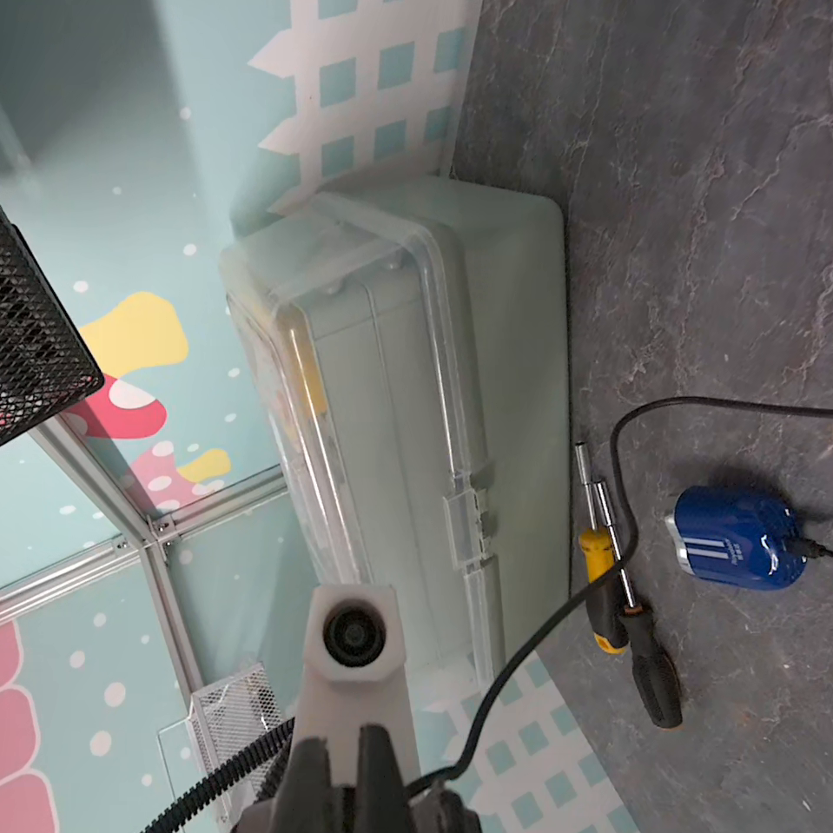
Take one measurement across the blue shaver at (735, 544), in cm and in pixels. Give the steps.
Physical size ~ 5.4 cm
Edges: (731, 586), (742, 489)
Size in pixels = sqrt((742 - 731)**2 + (586 - 489)**2) = 98 px
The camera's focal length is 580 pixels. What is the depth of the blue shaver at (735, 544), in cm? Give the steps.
Depth = focal length * physical size / size in pixels = 580 * 5.4 / 98 = 32.0 cm
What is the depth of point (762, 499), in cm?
32.2
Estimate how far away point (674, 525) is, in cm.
36.8
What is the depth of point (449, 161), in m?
0.530
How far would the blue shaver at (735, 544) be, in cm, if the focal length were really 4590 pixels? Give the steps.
Depth = focal length * physical size / size in pixels = 4590 * 5.4 / 98 = 252.9 cm
